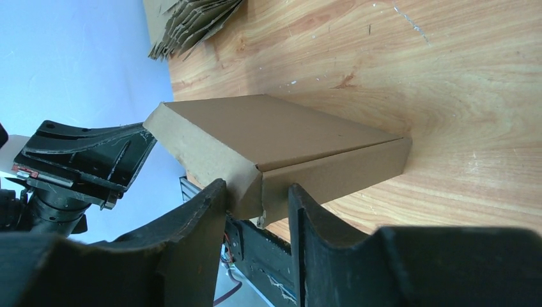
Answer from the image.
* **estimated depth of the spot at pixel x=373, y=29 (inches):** 8.3
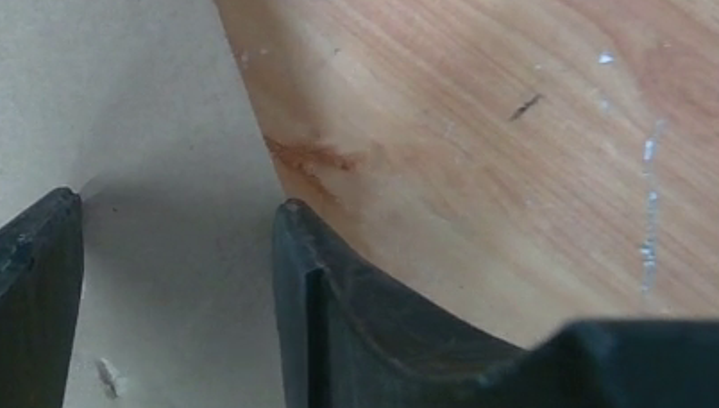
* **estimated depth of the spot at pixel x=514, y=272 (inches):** 6.9
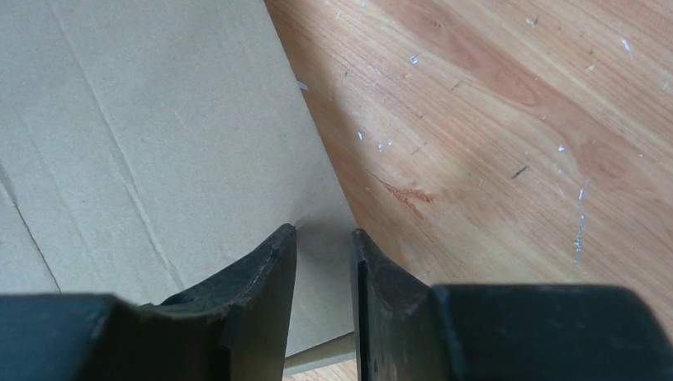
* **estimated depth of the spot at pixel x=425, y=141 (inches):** 6.1
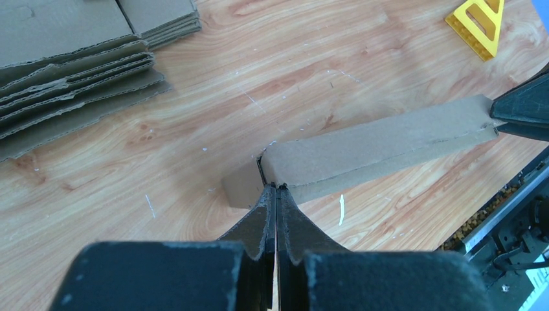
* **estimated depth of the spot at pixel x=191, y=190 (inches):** 10.3
